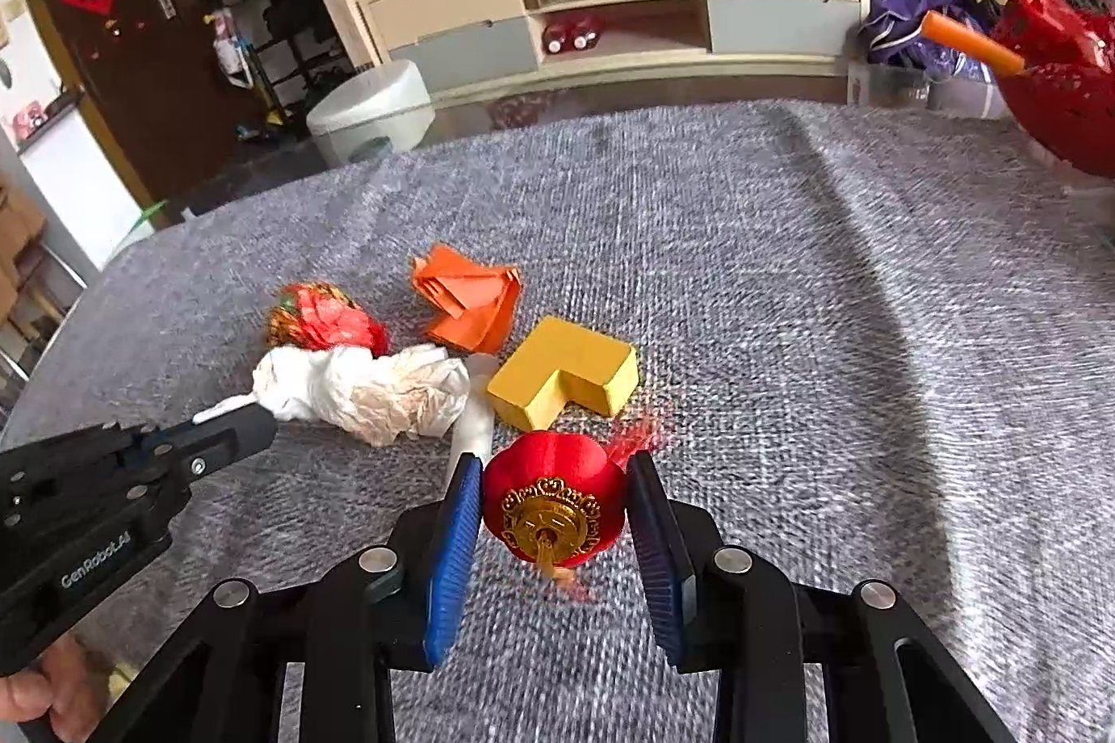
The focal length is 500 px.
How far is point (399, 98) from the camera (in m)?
1.12
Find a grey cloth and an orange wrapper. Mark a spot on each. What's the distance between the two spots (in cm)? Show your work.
Grey cloth: pixel (898, 367), depth ≈ 15.5 cm
Orange wrapper: pixel (476, 298), depth ≈ 20.4 cm
Difference in the image plane ≈ 16.5 cm
Depth difference = 20.4 - 15.5 = 4.9 cm
Distance = √(difference in the image plane² + depth difference²) = √(16.5² + 4.9²) = 17.2 cm
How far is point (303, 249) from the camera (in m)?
0.31
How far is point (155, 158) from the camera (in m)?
1.54
